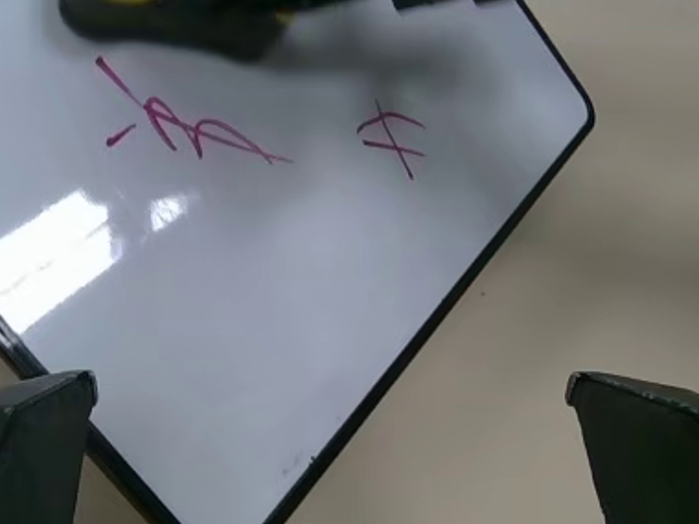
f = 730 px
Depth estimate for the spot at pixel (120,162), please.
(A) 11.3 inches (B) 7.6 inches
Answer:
B
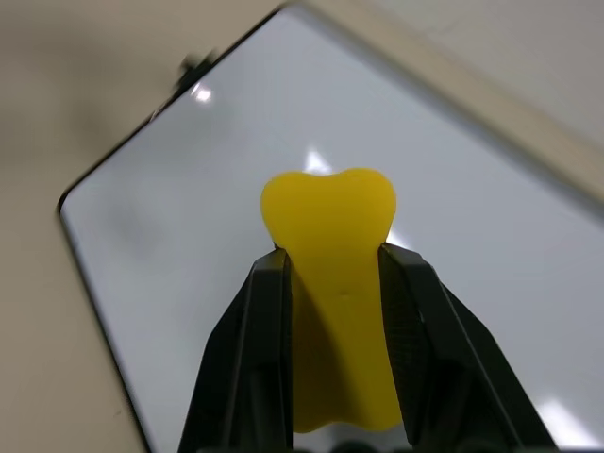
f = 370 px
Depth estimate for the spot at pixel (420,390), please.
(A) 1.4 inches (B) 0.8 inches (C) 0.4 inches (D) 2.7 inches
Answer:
D
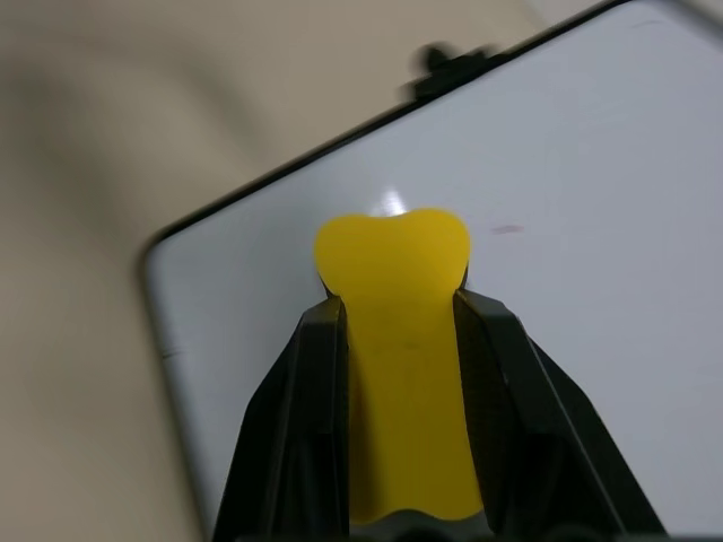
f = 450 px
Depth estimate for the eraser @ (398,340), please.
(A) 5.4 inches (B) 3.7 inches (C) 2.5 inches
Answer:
B
